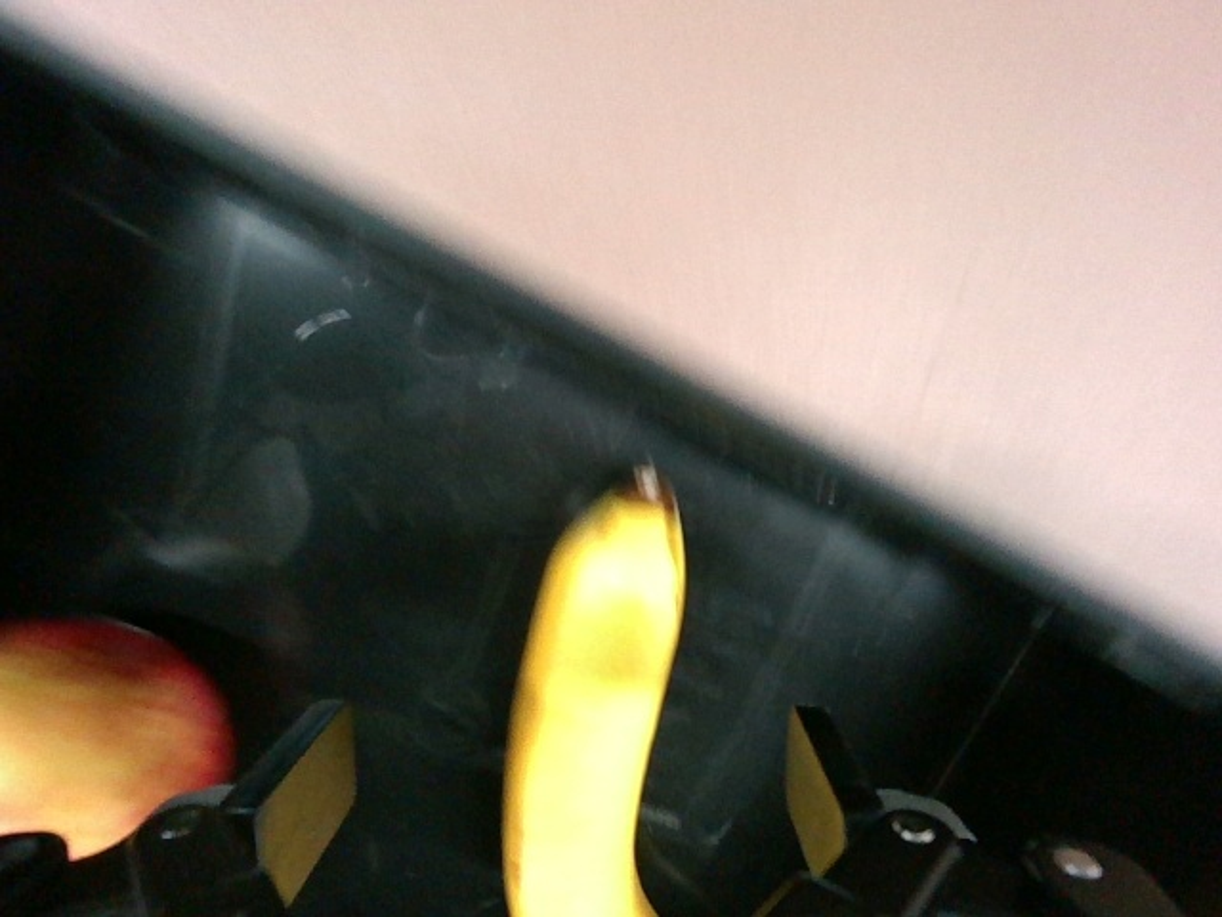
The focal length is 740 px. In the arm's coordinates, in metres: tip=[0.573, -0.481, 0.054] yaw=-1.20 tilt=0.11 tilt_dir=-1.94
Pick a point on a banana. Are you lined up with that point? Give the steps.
Banana: at (594, 690)
Spot straight below the gripper: (569, 706)
Gap right in the picture ≈ 0.007 m
Gap up in the picture ≈ 0.004 m
Picture right, in the arm's axes = (cos(yaw), sin(yaw)) = (cos(-1.20), sin(-1.20)) = (0.362, -0.932)
Picture up, in the arm's axes = (-sin(yaw), cos(yaw)) = (0.932, 0.362)
Move = gap right · picture right + gap up · picture up = 0.007 · (0.362, -0.932) + 0.004 · (0.932, 0.362) = (0.006, -0.005) m
Target = tip + move = (0.573, -0.481) + (0.006, -0.005) = (0.579, -0.486) m
Distance to move = √(0.006² + (-0.005)²) = 0.008 m
Lined up (within 0.02 m)? 0.008 < 0.02, so yes
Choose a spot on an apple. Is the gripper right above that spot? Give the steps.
Apple: at (96, 734)
Spot straight below the gripper: (569, 706)
Gap right in the picture ≈ -0.104 m
Gap up in the picture ≈ 0.005 m (measured parallel to the ground, though from here the point appears below the landing spot)
Picture right, in the arm's axes = (cos(yaw), sin(yaw)) = (cos(-1.20), sin(-1.20)) = (0.362, -0.932)
Picture up, in the arm's axes = (-sin(yaw), cos(yaw)) = (0.932, 0.362)
Move = gap right · picture right + gap up · picture up = -0.104 · (0.362, -0.932) + 0.005 · (0.932, 0.362) = (-0.033, 0.099) m
Target = tip + move = (0.573, -0.481) + (-0.033, 0.099) = (0.540, -0.382) m
Distance to move = √((-0.033)² + 0.099²) = 0.104 m
Lined up (within 0.02 m)? 0.104 ≥ 0.02, so no
